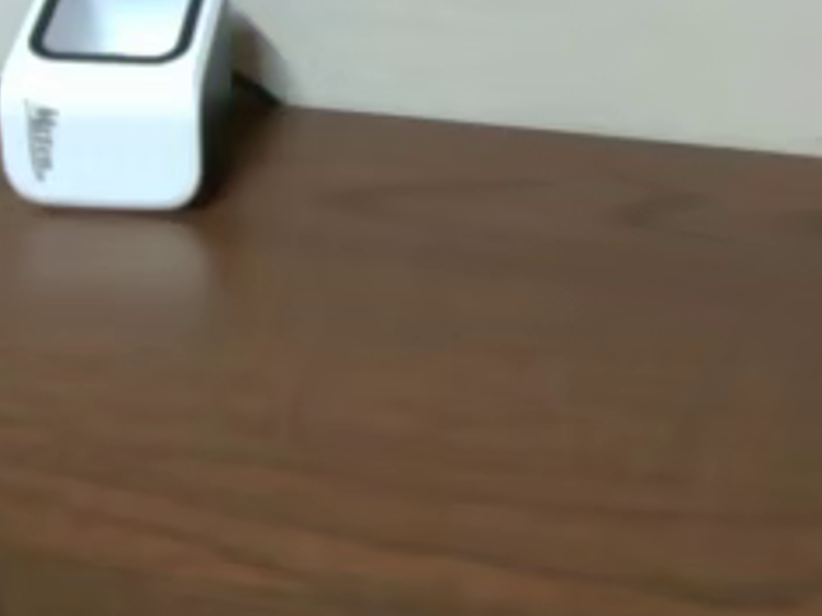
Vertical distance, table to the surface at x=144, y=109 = 5.0 cm.
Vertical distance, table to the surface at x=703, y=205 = 0.0 cm.
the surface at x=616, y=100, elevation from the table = 1.9 cm.
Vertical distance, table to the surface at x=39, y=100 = 5.2 cm.
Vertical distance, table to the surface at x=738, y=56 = 4.8 cm.
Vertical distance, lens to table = 24.2 cm.
